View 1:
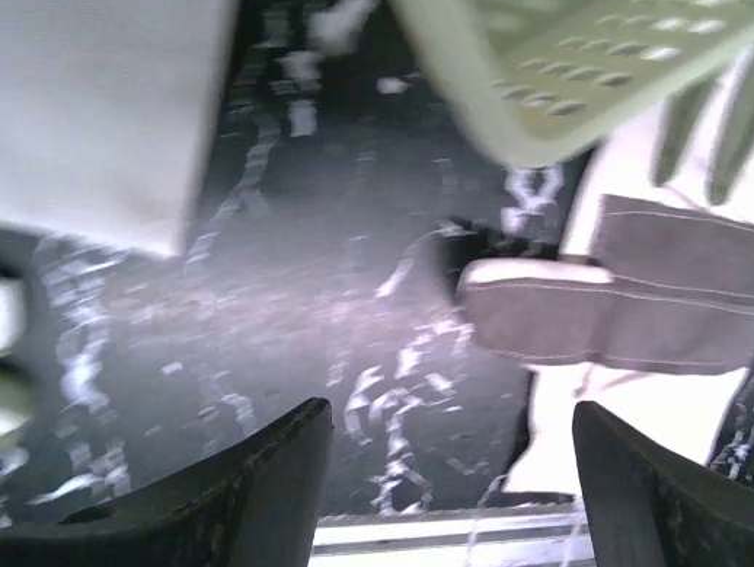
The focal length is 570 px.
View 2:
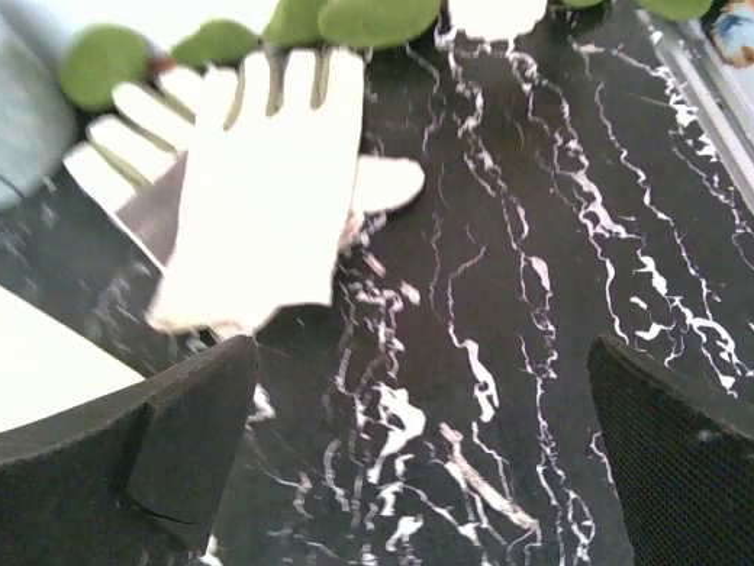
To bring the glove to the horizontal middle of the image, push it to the right.
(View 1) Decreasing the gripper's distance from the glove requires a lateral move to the right.
